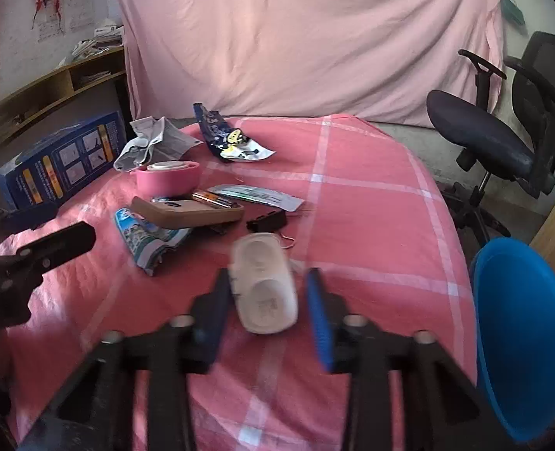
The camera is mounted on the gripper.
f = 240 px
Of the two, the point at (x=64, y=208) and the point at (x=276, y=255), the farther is the point at (x=64, y=208).
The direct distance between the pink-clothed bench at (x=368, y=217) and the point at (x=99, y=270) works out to 0.19 metres.
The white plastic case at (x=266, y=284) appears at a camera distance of 0.11 metres.
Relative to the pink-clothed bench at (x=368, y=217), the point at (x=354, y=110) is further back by 0.78 metres.
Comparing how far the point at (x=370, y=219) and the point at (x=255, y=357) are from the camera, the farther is the point at (x=370, y=219).
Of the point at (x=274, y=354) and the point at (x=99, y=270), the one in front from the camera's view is the point at (x=274, y=354).
